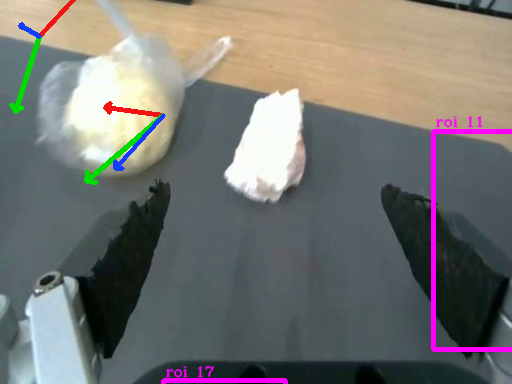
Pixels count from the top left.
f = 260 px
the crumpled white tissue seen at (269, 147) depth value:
20.8 centimeters
